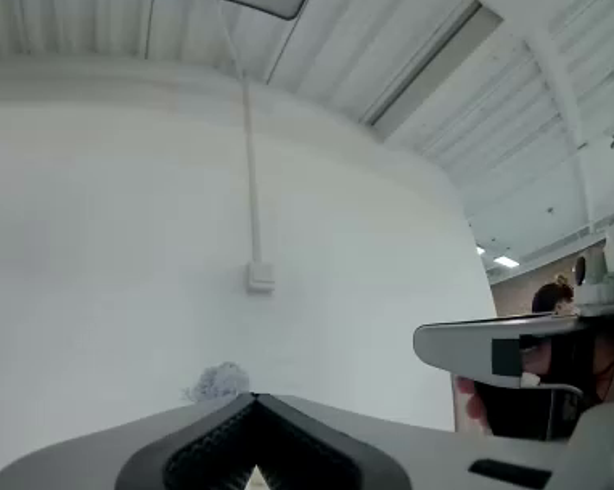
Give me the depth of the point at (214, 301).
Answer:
63.8 centimetres.
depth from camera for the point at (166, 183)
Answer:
71.9 centimetres.
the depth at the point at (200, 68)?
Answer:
110.6 centimetres.
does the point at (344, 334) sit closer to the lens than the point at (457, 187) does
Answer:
Yes.
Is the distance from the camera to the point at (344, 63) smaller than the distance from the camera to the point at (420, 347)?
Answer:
No.
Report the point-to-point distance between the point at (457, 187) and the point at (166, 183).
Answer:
232.2 centimetres.
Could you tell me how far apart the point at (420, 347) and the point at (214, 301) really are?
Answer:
59.5 centimetres.
